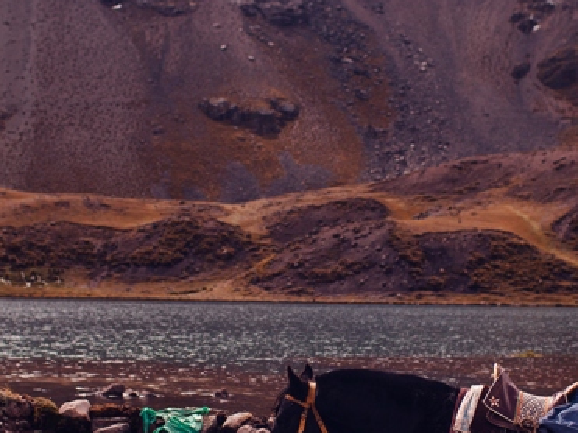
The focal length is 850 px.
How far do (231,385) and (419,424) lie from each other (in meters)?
28.7

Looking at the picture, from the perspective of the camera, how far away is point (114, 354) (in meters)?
54.5

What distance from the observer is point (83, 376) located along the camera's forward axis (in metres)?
41.7

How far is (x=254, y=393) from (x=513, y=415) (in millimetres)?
26323

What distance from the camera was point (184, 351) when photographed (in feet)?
190

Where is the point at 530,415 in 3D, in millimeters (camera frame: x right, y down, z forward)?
(3068, 2526, 10765)

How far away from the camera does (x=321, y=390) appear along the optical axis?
11.7 metres

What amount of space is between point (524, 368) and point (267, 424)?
28584 mm

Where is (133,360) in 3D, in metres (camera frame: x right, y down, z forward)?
(-9.13, 8.52, 50.63)

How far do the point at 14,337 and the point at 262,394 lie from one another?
3718 cm

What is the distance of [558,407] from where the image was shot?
424 inches

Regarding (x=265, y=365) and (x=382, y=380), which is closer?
(x=382, y=380)

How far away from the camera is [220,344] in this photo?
2496 inches

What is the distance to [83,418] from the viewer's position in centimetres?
2465

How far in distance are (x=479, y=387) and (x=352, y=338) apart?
6121cm

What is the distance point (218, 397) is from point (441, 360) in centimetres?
2228

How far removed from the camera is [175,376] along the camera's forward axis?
42.7 m

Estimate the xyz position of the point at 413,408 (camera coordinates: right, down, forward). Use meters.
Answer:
(1.67, 2.58, 11.37)

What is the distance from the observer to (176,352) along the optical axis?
56557mm
